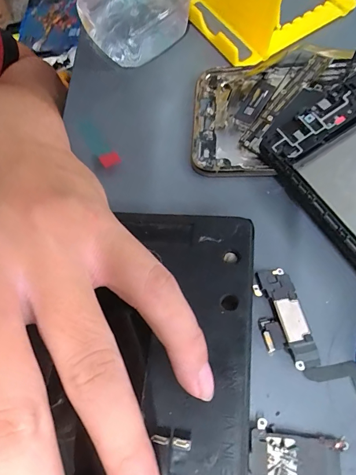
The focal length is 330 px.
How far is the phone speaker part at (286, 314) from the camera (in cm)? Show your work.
Edges: (262, 270), (300, 371)
Actual size ≈ 4.7 cm
Size in the image = √((300 − 262)² + (371 − 270)²) = 108 px
Depth = focal length × actual size / size in the image = 330 × 4.7 / 108 = 14.4 cm
